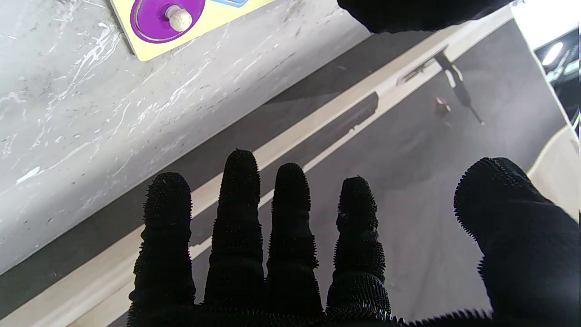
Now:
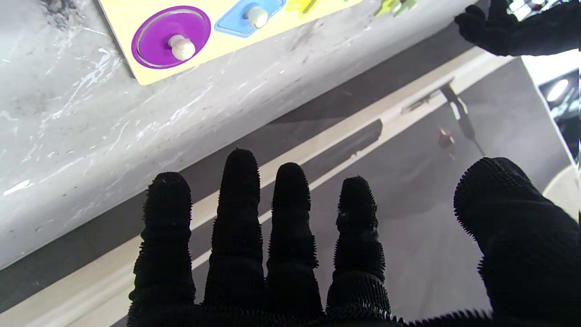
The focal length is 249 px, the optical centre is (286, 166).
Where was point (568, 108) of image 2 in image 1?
[564, 71]
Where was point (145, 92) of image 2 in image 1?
[145, 70]
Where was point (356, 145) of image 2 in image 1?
[353, 119]
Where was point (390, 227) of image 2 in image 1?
[389, 200]
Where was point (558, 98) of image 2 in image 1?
[554, 62]
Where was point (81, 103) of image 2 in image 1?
[85, 83]
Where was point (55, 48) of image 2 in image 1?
[57, 23]
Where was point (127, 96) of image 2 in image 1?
[128, 75]
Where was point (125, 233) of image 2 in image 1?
[134, 220]
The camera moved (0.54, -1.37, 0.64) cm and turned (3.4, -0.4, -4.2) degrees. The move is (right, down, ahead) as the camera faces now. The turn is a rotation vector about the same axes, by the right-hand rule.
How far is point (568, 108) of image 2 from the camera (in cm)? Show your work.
In image 1: (564, 71)
Lens distortion: too large to triangulate
Depth by eye: about 331.6 cm
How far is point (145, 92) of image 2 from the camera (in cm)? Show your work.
In image 1: (145, 70)
Lens distortion: small
Without the rotation = (145, 70) rotated by (-3.4, 0.4, 4.2) degrees = (157, 77)
Shift in y = 77 - 92 = -15 px
Pixels from centre = 77 - 166 = -89 px
Depth = (focal length * move down - pixels from centre * move ahead) / shift = (249 * (-1.37) - (-89) * 0.64) / (-15) = (-341.13 - (-56.96)) / (-15) = -284.17 / (-15) = 18.9 cm
